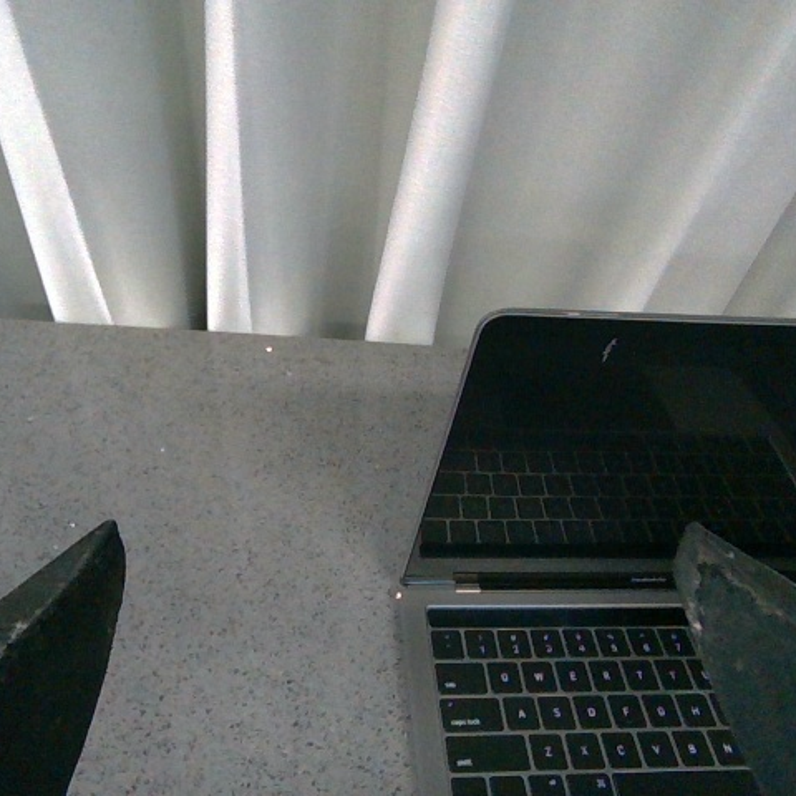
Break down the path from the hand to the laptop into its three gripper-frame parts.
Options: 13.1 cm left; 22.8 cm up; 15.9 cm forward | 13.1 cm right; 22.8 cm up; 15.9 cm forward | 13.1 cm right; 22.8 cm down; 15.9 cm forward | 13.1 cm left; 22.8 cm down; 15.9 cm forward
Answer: 13.1 cm right; 22.8 cm down; 15.9 cm forward
